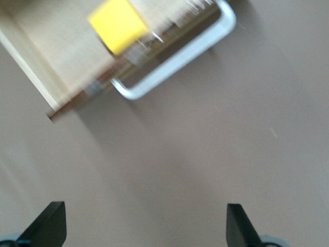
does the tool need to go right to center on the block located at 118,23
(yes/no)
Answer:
No.
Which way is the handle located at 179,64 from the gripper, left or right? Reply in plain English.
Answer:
The side of the gripper that the handle located at 179,64 is on is the right.
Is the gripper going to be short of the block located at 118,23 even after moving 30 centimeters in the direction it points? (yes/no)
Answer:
No.
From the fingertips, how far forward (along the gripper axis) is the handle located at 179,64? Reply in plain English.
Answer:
In the gripper's forward direction, the gap from the tips to the handle located at 179,64 measures 20.9 centimeters.
